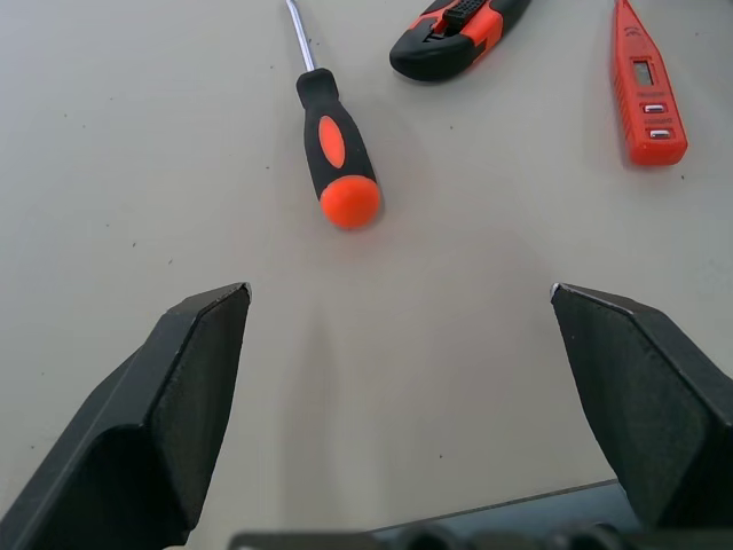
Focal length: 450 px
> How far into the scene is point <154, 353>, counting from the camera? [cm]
Roughly 7 cm.
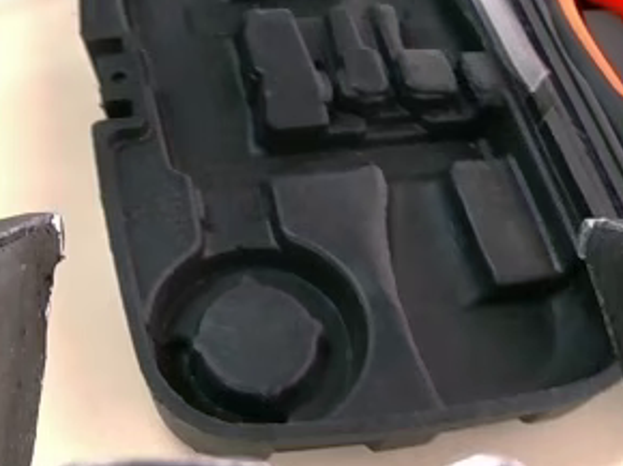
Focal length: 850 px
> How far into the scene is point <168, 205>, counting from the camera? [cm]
Roughly 24 cm.
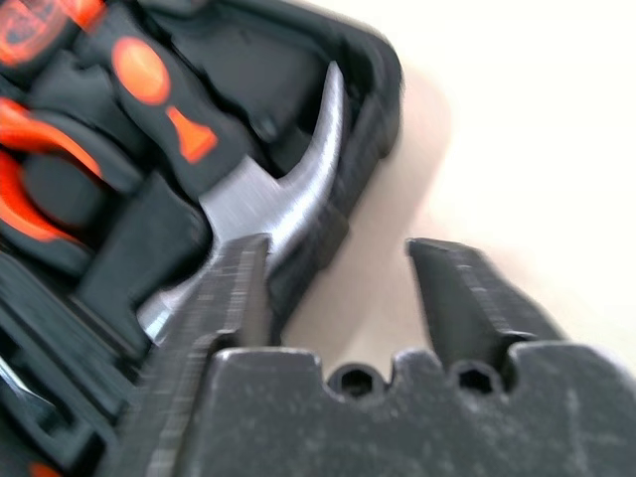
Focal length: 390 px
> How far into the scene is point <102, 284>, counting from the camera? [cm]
Roughly 14 cm.
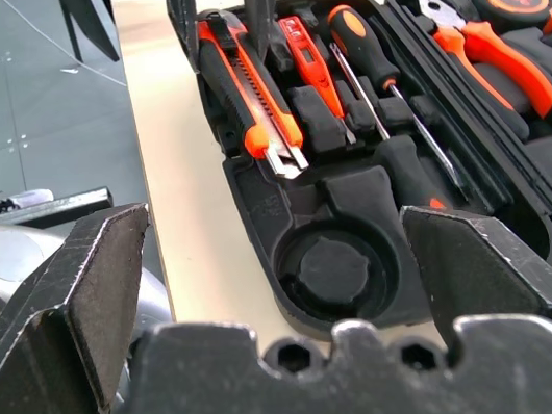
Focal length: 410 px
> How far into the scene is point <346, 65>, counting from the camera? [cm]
Roughly 28 cm.
